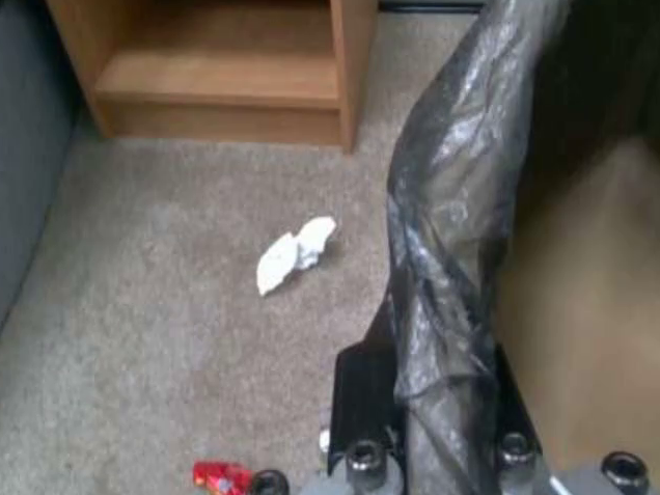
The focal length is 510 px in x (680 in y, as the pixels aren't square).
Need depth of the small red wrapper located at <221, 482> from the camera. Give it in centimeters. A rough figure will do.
52 cm

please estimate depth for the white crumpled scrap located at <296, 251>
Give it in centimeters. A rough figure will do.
65 cm

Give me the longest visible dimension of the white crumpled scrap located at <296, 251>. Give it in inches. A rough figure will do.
4 in

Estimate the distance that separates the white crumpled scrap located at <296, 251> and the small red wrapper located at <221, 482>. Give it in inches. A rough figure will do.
9 in

